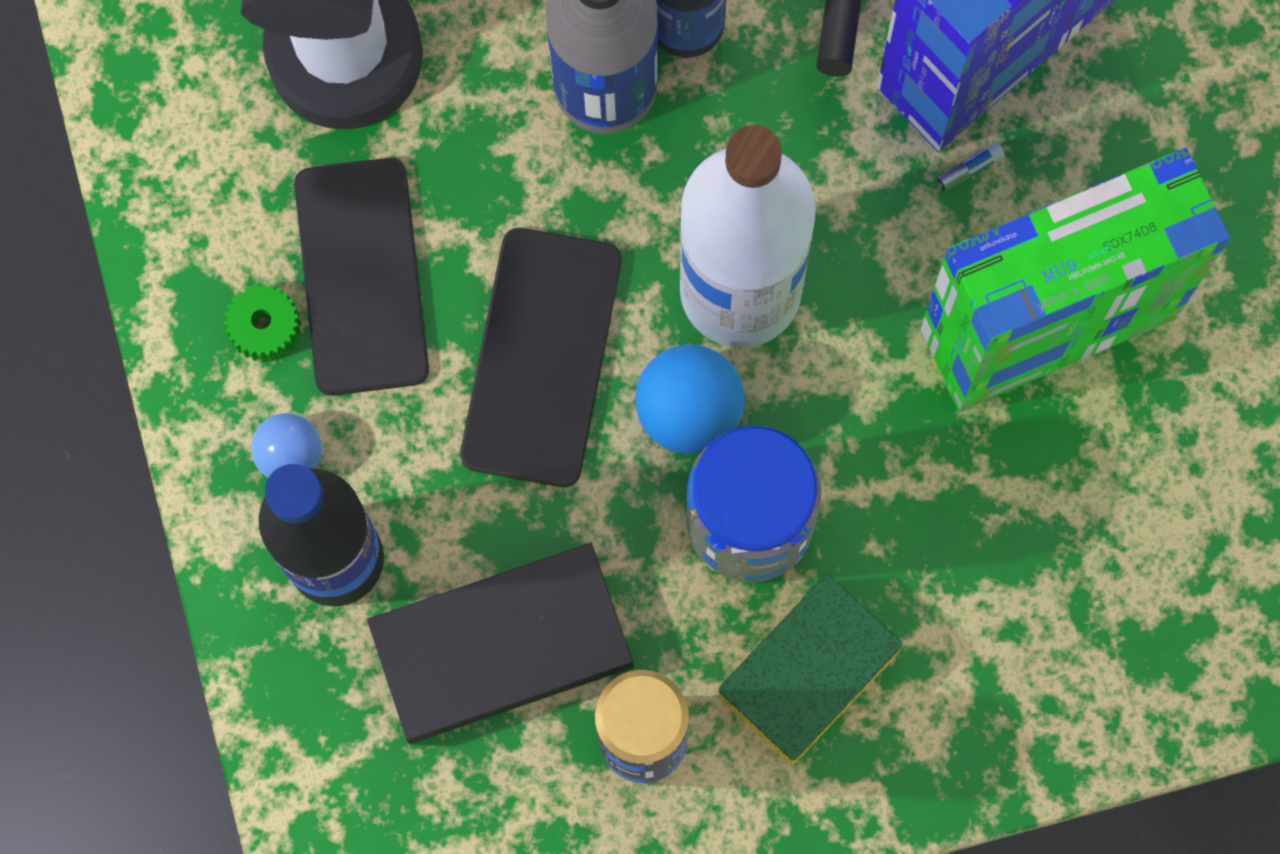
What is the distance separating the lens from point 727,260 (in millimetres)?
1806

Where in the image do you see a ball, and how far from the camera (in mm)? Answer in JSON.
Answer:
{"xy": [285, 443], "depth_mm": 1942}

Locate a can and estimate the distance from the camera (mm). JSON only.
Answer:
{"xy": [642, 726], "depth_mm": 1815}

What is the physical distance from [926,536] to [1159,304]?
0.202 m

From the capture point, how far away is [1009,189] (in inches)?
79.31

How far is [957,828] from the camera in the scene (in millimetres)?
1936

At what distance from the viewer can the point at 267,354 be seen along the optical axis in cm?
197.7

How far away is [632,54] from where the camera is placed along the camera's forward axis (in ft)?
6.190

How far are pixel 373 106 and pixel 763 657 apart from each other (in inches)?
16.49

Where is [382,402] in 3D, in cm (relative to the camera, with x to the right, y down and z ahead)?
(-15.9, -1.5, 199.1)

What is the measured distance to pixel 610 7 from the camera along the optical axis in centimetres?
185.0

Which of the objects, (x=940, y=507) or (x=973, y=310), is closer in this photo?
(x=973, y=310)

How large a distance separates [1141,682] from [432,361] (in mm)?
477

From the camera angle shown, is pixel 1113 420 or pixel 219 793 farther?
pixel 219 793

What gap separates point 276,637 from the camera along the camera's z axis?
1962 millimetres

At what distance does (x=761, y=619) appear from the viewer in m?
1.962

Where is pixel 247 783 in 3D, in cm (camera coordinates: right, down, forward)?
(-23.7, 21.6, 194.5)

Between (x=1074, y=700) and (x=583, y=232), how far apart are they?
419 mm

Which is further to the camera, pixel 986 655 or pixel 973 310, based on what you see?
pixel 986 655
